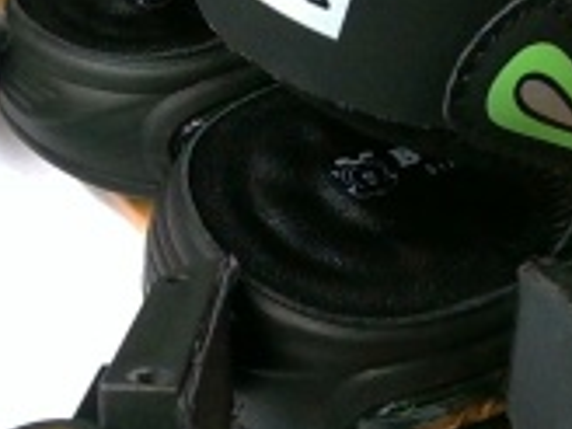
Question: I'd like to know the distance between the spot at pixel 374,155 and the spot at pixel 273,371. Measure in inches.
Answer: 1.5 in

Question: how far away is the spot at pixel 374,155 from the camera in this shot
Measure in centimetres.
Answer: 11.2 cm

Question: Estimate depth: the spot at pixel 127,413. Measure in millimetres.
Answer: 67 mm

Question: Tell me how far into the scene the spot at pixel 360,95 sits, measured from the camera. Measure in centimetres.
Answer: 9.9 cm

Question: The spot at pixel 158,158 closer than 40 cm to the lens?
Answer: yes

